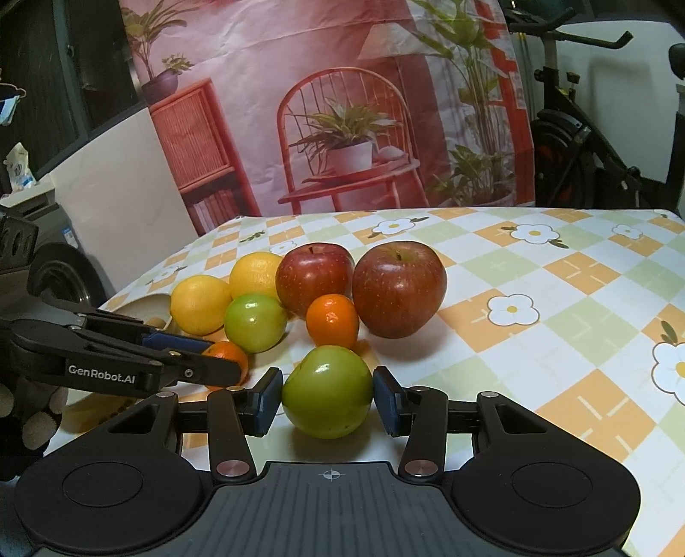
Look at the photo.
**Question:** Scanning this image right to left, as in Arabic, would you reach the washing machine at <63, 271> after or before the centre?
**Answer:** After.

**Question:** If the camera faces along -z, as in OpenGL, which would have the larger z coordinate, the tangerine at <332, 314> or the green apple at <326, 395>?
**Answer:** The green apple.

**Question:** If the washing machine at <63, 271> were slid straight up to the top edge of the photo, would it still be in the right half?
**Answer:** No.

